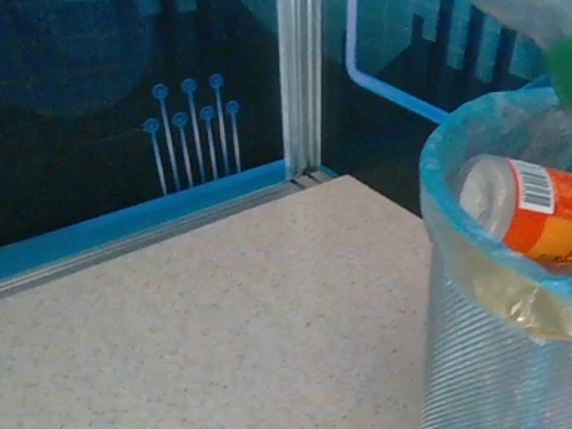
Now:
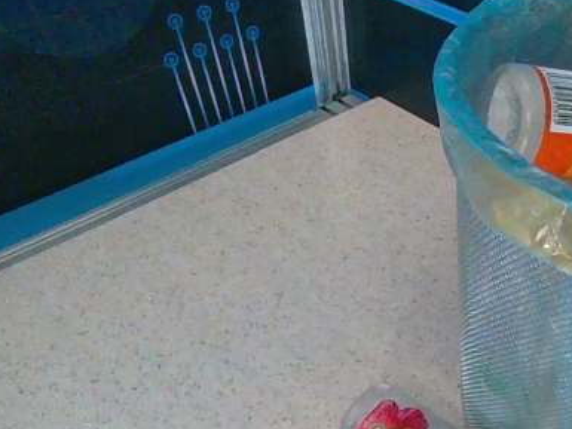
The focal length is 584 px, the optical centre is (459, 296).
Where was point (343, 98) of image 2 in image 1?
[313, 173]
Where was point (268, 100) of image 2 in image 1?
[239, 169]
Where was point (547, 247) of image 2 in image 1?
[521, 320]
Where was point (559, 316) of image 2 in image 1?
[523, 383]
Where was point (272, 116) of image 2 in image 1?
[243, 185]
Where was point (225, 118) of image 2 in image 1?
[196, 183]
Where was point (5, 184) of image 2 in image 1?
out of view
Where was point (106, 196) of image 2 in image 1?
[67, 250]
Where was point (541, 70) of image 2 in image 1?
[511, 162]
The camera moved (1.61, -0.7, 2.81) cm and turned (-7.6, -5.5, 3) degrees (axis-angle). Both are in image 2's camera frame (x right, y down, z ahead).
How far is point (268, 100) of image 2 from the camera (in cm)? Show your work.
Match in image 1: (239, 169)
Lens distortion: small
With the camera's turn undone = (239, 169) rotated by (7.6, 5.5, -3) degrees = (286, 101)
Shift in x = 286 − 268 = 18 px
Pixels from centre = 286 − 459 = -173 px
Depth = (focal length × move right − pixels from centre × move ahead) / shift = (584 × 1.61 − (-173) × 2.81) / 18 = (940.24 − (-486.13)) / 18 = 1426.37 / 18 = 79.2 cm
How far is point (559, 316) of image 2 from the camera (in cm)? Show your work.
Match in image 1: (523, 383)
Lens distortion: small
With the camera's turn undone = (523, 383) rotated by (7.6, 5.5, -3) degrees = (582, 301)
Shift in x = 582 − 559 = 23 px
Pixels from centre = 582 − 459 = 123 px
Depth = (focal length × move right − pixels from centre × move ahead) / shift = (584 × 1.61 − 123 × 2.81) / 23 = (940.24 − 345.63) / 23 = 594.61 / 23 = 25.9 cm
